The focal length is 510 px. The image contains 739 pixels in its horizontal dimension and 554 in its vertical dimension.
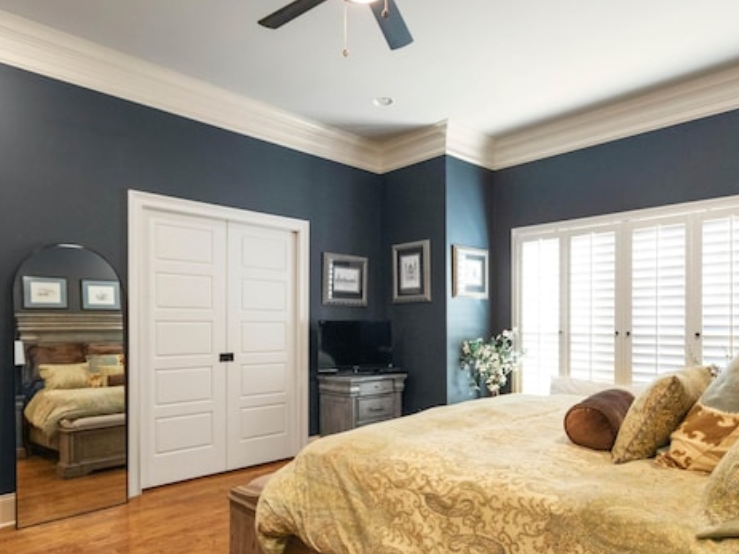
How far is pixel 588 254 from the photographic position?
4.54m

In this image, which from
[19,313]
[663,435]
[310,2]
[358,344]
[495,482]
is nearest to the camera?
[495,482]

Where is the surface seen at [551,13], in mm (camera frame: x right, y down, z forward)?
(1037, -1515, 3068)

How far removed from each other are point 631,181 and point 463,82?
64.2 inches

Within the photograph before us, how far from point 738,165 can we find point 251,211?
3602 millimetres

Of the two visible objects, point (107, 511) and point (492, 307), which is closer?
point (107, 511)

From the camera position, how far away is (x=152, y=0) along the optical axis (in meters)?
2.81

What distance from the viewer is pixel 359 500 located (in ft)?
5.57

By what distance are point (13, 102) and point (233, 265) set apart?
181 cm

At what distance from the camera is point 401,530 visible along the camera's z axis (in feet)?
5.15

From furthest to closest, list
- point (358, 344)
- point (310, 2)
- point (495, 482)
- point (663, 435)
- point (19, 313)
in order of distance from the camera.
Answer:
point (358, 344)
point (19, 313)
point (310, 2)
point (663, 435)
point (495, 482)

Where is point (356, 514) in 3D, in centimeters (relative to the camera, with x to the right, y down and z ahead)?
(-5, 79, 169)

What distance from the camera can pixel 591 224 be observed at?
4.54 metres

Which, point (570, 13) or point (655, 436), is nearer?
point (655, 436)

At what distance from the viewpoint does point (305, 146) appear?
4.59 m

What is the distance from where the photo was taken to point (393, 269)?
508 centimetres

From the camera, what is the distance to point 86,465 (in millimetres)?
3113

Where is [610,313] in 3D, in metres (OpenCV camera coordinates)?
(1.95, 0.30, 4.35)

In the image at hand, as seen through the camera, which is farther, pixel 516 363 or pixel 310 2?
pixel 516 363

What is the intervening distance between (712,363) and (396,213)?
282cm

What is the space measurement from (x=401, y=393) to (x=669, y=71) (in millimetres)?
3260

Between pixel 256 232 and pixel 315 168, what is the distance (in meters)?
0.88

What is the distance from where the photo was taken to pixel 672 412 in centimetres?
174
